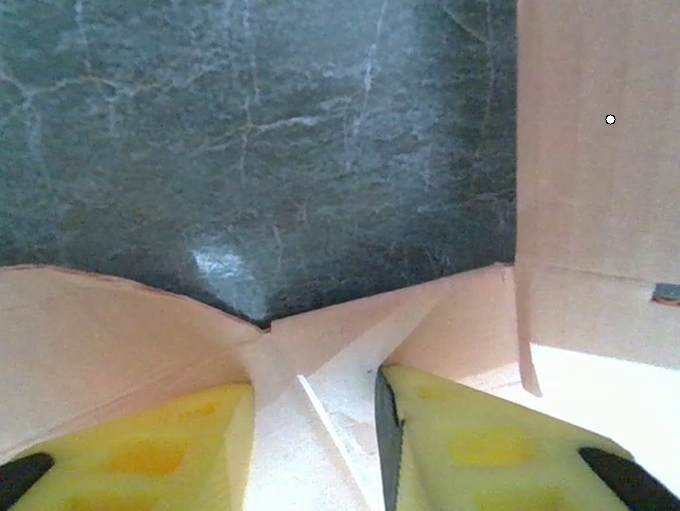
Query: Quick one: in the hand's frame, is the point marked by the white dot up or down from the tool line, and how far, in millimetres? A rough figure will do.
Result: In the end effector frame, the vertical misalignment between the approach axis and the point marked by the white dot is 49 millimeters up.
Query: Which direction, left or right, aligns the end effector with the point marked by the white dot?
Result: The side of the gripper that the point marked by the white dot is on is the right.
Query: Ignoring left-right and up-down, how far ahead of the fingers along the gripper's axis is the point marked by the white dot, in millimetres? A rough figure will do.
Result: Along where the gripper points, the separation between its tips and the point marked by the white dot is 6 millimeters.
